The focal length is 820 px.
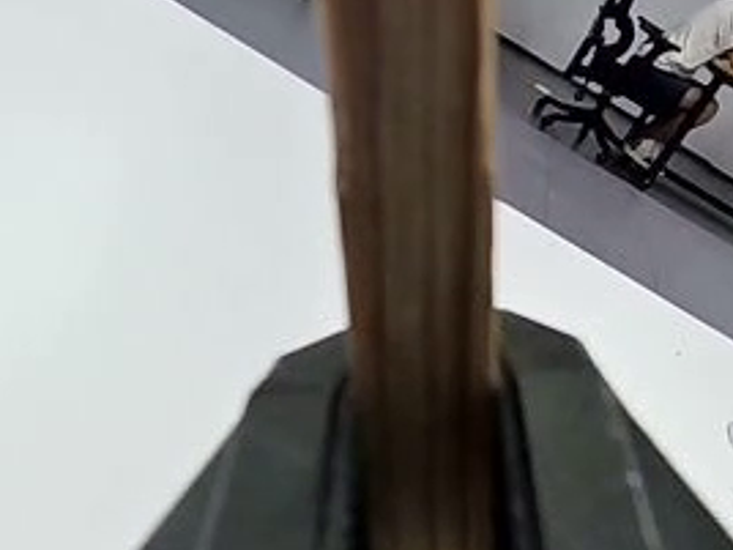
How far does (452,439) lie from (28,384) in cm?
17.9

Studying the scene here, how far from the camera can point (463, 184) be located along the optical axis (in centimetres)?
6.4

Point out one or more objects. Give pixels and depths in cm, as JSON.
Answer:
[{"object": "crossbar", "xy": [417, 324], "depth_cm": 6.7}]

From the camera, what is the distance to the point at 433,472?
7.1 centimetres

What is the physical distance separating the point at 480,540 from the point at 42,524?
0.15 m

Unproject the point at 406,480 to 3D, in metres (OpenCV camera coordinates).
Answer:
(0.004, 0.018, 0.072)

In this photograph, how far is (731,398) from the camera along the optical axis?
1.562 feet

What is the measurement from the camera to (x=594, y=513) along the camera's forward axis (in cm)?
6.1

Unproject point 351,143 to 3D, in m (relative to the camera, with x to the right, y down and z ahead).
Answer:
(-0.001, -0.010, 0.063)

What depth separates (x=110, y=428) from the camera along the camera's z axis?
0.22m

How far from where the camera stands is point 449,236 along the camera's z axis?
0.07 m

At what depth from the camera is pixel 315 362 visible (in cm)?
7.8

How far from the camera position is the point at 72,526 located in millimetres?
191
